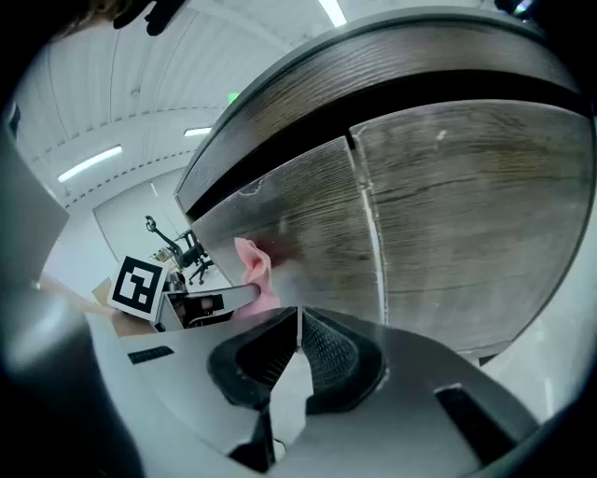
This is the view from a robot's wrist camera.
[request] What's the z-distance of the spot at pixel [354, 298] from the camera? (Unit: millimeters) Just the number.
[reply] 200
[request] Is the cloth at pixel [257, 270] in excess of 500 millimetres from the lens? (yes/no)
[reply] no
[request] Tell me which of the spot at pixel [171, 221] and the spot at pixel [398, 272] sits nearer to the lens.
[reply] spot at pixel [398, 272]
[request] distance from camera to the spot at pixel [284, 250]? (Unit: millimeters) Just the number.
[reply] 205
[request] Report the depth value at the spot at pixel [301, 186]. (Unit: millimeters) Just the number.
[reply] 143
